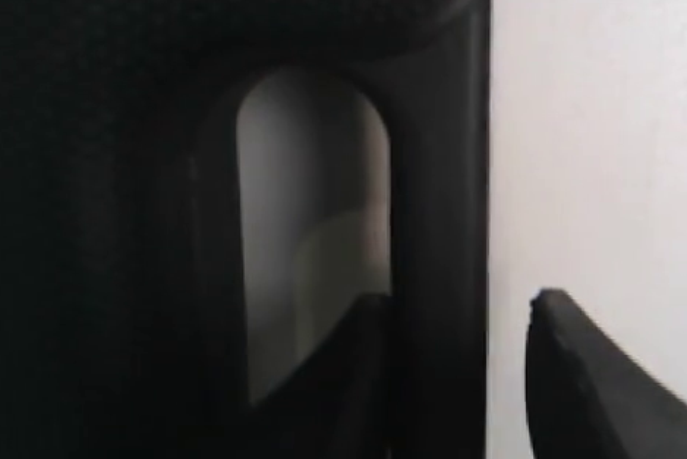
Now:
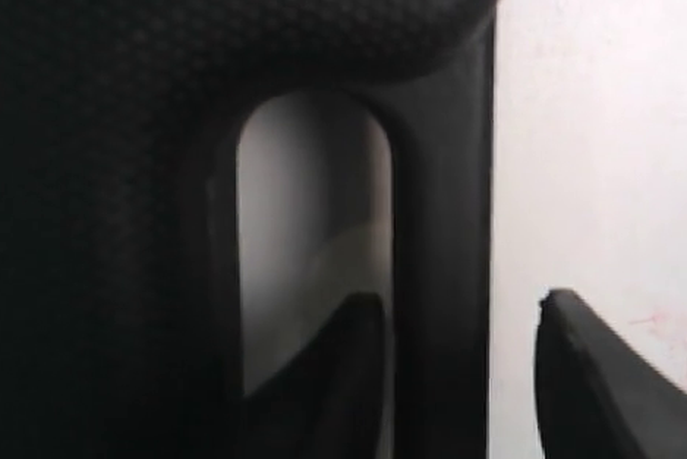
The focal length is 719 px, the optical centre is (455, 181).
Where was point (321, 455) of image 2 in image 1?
on the gripper
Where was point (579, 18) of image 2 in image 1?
out of view
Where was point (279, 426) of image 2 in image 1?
on the gripper
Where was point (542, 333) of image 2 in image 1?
on the gripper
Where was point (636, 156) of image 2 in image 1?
out of view
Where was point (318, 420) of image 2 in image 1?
on the gripper
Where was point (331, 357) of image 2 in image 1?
on the gripper
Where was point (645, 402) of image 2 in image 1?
on the gripper
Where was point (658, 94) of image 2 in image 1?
out of view
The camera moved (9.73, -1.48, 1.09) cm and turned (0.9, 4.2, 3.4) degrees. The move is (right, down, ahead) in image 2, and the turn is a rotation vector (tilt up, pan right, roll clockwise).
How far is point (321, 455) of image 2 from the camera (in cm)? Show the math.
Same point in image 1: it moves with the camera, so can't triangulate
Depth ≈ 6.9 cm
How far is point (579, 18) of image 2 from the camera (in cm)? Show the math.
Same point in image 1: out of view, so can't triangulate
Depth ≈ 13.3 cm
